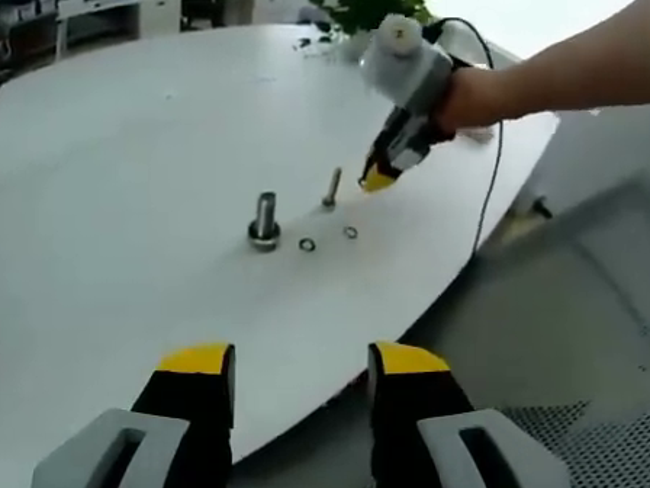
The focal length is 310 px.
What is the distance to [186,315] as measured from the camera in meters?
0.263

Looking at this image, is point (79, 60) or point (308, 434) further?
point (79, 60)

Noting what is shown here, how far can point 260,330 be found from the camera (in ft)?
0.895

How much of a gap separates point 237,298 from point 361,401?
0.153m

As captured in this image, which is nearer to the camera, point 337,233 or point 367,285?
point 367,285

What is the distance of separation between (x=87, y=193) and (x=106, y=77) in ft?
1.552

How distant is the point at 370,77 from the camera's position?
0.240m

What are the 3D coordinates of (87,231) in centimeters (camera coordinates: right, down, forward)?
(-27.8, -0.7, 28.6)

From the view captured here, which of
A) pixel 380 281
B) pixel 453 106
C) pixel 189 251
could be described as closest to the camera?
pixel 453 106

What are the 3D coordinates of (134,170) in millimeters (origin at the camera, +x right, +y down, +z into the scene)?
(-267, -98, 365)

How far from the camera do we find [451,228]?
0.425 metres

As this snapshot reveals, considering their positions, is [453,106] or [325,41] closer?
[453,106]

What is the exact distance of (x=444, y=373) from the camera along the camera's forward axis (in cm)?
8.6

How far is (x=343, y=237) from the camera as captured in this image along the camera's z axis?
368mm

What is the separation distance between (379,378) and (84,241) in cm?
34.9

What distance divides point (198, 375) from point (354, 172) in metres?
0.415

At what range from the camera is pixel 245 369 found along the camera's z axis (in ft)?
0.808

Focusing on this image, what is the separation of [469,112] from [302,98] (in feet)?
1.468

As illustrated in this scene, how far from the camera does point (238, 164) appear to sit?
415mm

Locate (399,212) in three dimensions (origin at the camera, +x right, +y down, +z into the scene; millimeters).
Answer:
(105, -42, 420)

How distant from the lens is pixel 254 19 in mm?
2638

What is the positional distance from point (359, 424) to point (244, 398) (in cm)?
10.1

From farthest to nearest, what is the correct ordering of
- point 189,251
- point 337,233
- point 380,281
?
point 337,233 → point 380,281 → point 189,251
